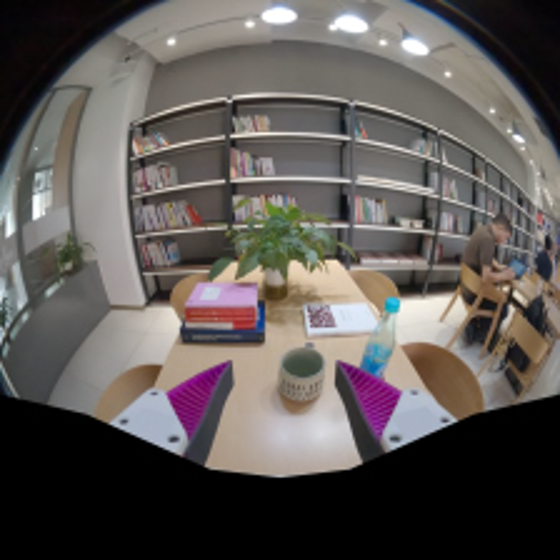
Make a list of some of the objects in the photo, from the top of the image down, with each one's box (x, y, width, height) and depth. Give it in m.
1. green potted plant: [210, 202, 145, 98]; 0.710 m
2. wooden chair: [350, 270, 50, 42]; 1.127 m
3. wooden chair: [170, 272, 38, 50]; 0.949 m
4. pink book: [185, 282, 73, 30]; 0.632 m
5. clear plastic bottle: [360, 298, 40, 80]; 0.390 m
6. dark blue book: [180, 300, 85, 42]; 0.587 m
7. white book: [302, 302, 76, 36]; 0.689 m
8. patterned ceramic mug: [278, 348, 47, 54]; 0.475 m
9. wooden chair: [95, 365, 67, 57]; 0.457 m

